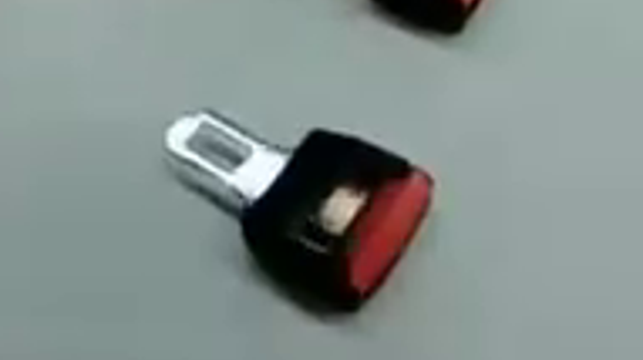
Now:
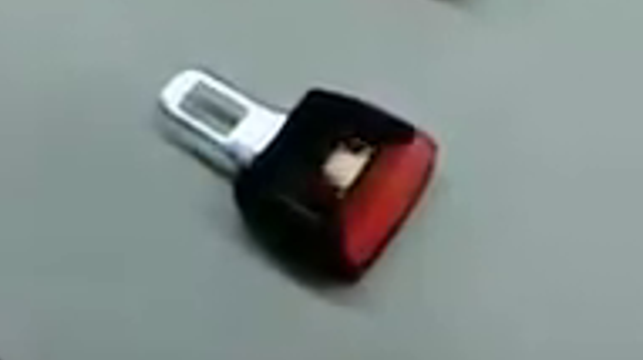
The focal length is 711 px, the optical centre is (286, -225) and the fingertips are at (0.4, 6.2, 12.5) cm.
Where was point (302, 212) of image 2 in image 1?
[309, 246]
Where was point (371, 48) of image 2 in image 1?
[367, 89]
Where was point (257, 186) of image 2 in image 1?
[263, 223]
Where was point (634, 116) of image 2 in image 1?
[623, 146]
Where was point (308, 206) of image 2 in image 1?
[313, 241]
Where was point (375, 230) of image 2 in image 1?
[375, 263]
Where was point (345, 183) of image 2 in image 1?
[346, 219]
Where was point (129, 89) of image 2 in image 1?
[136, 131]
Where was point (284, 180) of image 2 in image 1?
[288, 216]
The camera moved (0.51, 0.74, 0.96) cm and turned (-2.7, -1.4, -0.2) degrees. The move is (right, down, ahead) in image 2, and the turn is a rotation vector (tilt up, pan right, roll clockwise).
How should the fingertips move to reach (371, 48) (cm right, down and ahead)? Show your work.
Match in image 1: (367, 89)
Lens distortion: large, but it mostly cancels out here
Corrected for the turn = (367, 89) rotated by (2.7, 1.4, 0.2) degrees = (382, 51)
Shift in x = 382 - 371 = 11 px
Pixels from centre = 382 - 286 = 96 px
Depth = (focal length * move right - pixels from centre * move ahead) / shift = (711 * 0.51 - 96 * 0.96) / 11 = (362.61 - 92.16) / 11 = 270.45 / 11 = 24.6 cm
Right of the camera ~ 3.1 cm
Down from the camera ~ 10.0 cm
From the fingertips = (right, down, depth) - fingertips = (3.1, 10.0, 24.6) - (0.4, 6.2, 12.5) = (2.7, 3.8, 12.1) cm
Between the fingers? no
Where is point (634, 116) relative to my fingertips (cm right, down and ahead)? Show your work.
Match in image 1: (623, 146)
Lens distortion: too large to triangulate
Estimated depth ~ 20.7 cm
Right of the camera ~ 12.2 cm
Down from the camera ~ 12.0 cm
From the fingertips = (right, down, depth) - fingertips = (12.2, 12.0, 20.7) - (0.4, 6.2, 12.5) = (11.8, 5.8, 8.2) cm
Between the fingers? no
